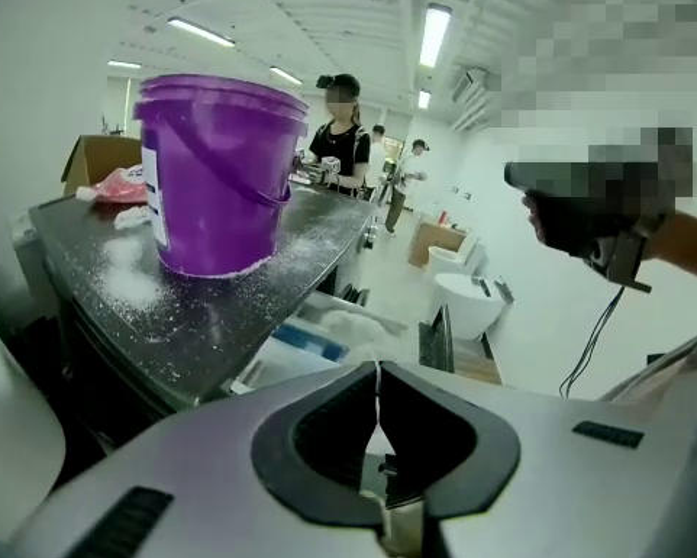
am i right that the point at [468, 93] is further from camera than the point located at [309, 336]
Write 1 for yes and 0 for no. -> 1
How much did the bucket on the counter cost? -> I can't tell its price.
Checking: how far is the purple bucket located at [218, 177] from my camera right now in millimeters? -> 143mm.
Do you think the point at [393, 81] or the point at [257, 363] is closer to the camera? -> The point at [257, 363].
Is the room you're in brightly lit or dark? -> It is brightly lit, with ceiling lights switched on.
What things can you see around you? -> I can see a purple bucket, a dark countertop with white powder on it, a cardboard box, an open drawer, a toilet, ceiling lights and several people.
